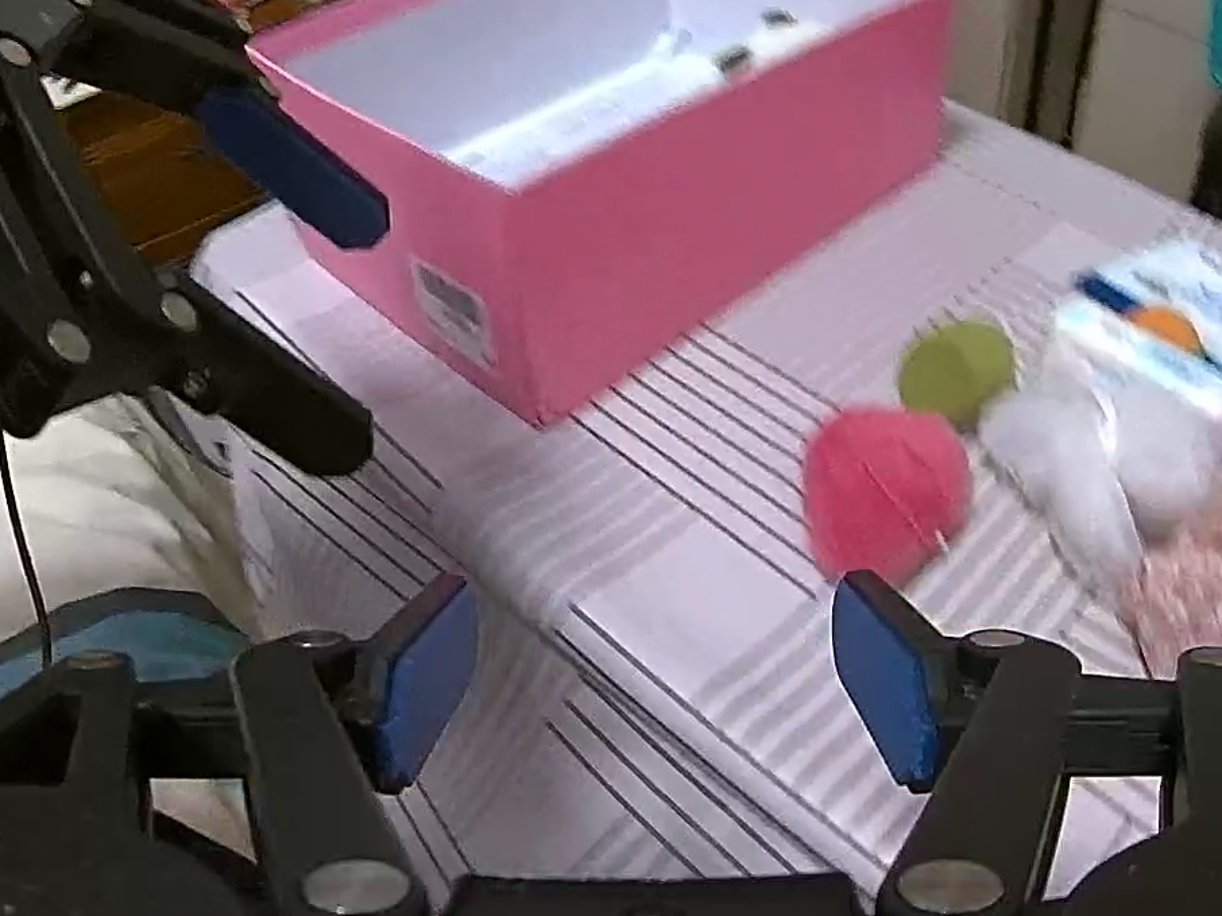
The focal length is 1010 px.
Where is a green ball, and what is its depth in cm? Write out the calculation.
Pixel: (961, 364)
Edge pixels: (908, 348), (1007, 390)
Size in the image = √((1007 - 908)² + (390 - 348)²) = 108 px
Actual size ≈ 4.1 cm
Distance = focal length × actual size / size in the image = 1010 × 4.1 / 108 = 38.3 cm
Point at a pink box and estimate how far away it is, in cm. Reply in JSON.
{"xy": [586, 188], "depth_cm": 33.7}
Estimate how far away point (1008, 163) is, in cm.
52.9
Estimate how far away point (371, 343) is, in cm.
43.0
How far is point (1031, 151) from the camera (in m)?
0.540
